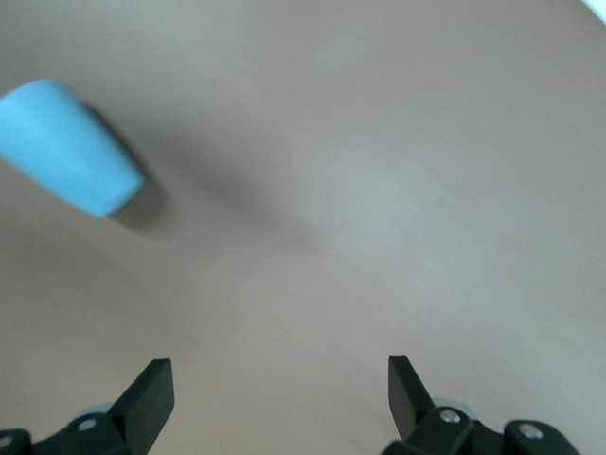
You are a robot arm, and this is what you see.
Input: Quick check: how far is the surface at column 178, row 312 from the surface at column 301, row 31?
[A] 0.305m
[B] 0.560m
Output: [A]
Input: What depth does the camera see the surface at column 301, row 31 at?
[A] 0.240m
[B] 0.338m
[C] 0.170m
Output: [B]
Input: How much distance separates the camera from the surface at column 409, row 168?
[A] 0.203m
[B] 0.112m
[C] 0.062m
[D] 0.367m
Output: [D]
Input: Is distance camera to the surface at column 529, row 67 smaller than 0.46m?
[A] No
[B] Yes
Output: [B]
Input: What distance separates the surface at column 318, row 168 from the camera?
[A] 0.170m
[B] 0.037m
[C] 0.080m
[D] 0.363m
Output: [D]
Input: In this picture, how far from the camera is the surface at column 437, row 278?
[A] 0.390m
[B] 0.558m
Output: [A]
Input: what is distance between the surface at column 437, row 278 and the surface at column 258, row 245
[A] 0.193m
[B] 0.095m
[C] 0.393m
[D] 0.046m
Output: [A]
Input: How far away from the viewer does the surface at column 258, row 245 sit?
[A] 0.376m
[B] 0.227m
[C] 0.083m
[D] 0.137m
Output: [A]
